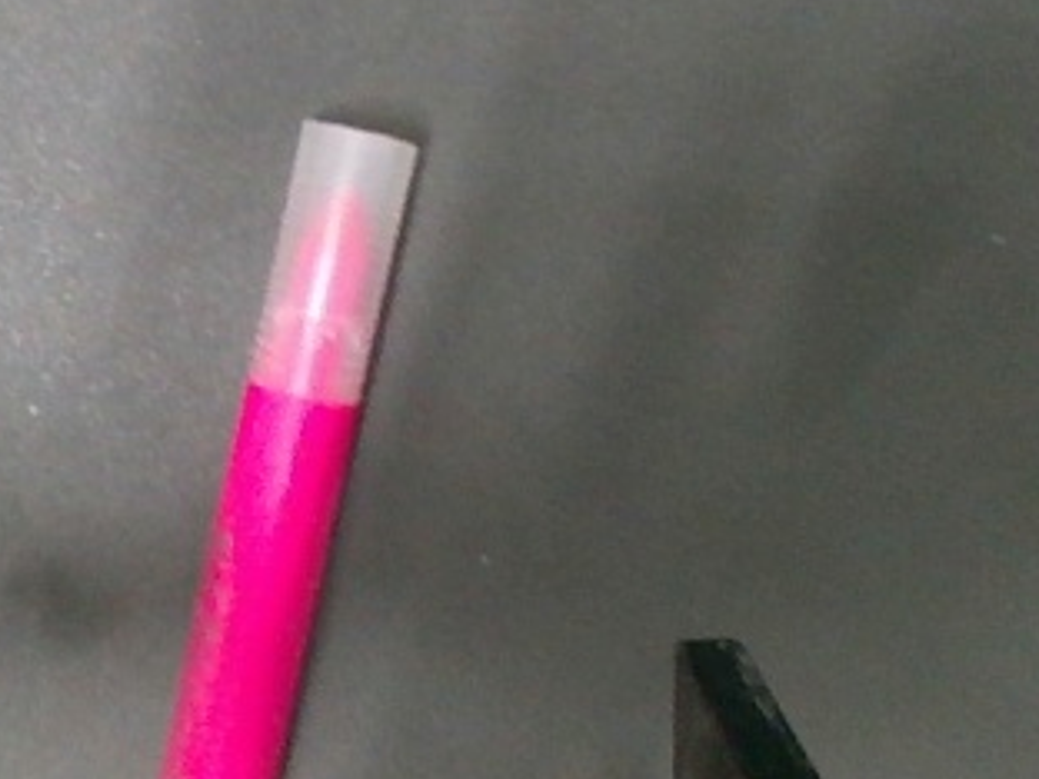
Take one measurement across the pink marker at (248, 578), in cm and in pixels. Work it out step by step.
True size: about 1.6 cm
Opposite edges: (205, 569), (322, 595)
Size in pixels = sqrt((322 - 205)^2 + (595 - 569)^2) = 120 px
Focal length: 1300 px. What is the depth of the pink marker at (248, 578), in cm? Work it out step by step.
Depth = focal length * true size / size in pixels = 1300 * 1.6 / 120 = 17.3 cm
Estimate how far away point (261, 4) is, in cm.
17.2
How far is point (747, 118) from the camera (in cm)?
17.4
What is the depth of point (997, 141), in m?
0.175
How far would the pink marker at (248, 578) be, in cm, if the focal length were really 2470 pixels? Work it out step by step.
Depth = focal length * true size / size in pixels = 2470 * 1.6 / 120 = 32.9 cm
